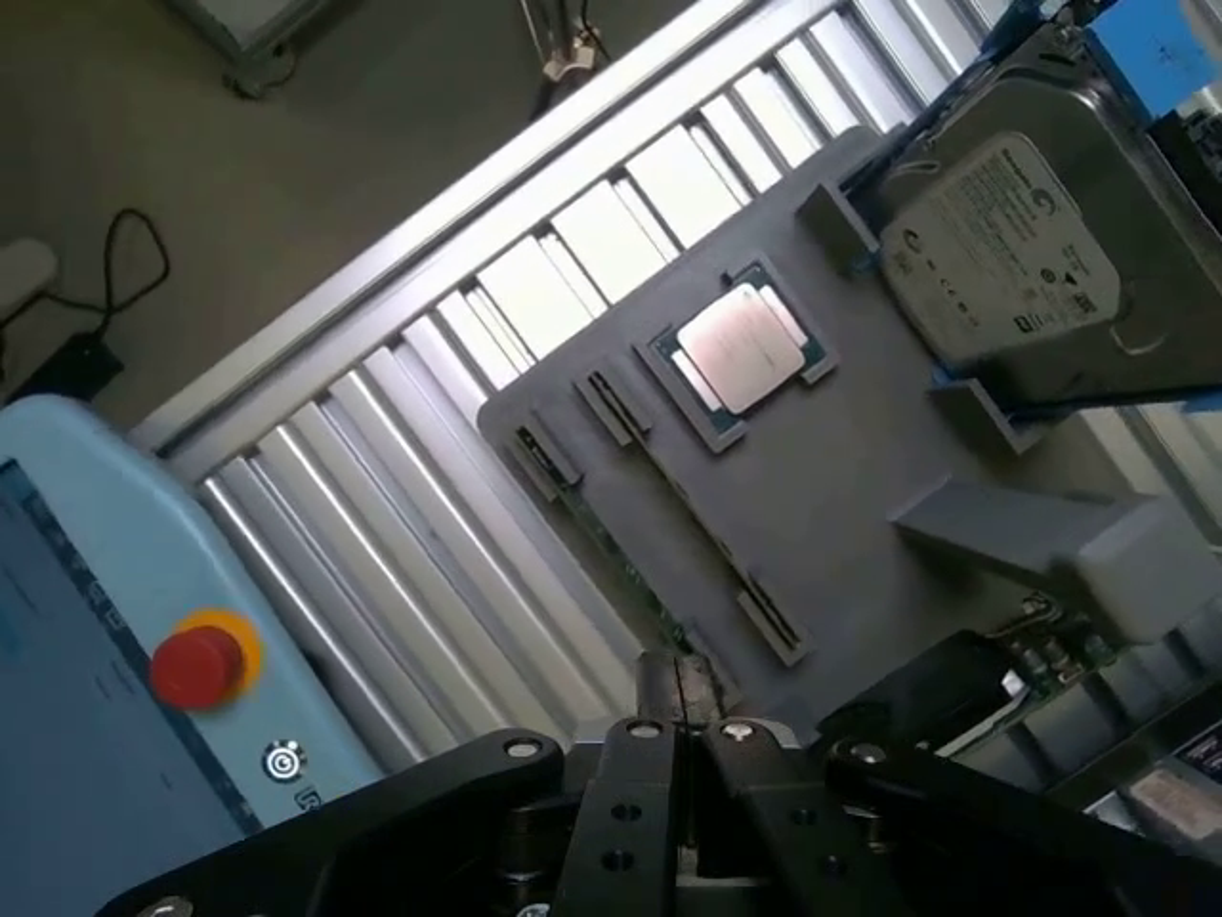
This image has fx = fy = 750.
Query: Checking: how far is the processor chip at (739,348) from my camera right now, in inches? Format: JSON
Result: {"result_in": 11.9}
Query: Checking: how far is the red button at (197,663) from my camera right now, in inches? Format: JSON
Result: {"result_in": 10.7}
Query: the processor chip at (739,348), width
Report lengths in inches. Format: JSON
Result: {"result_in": 1.9}
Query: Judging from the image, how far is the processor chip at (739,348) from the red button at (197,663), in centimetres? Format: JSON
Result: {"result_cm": 23.6}
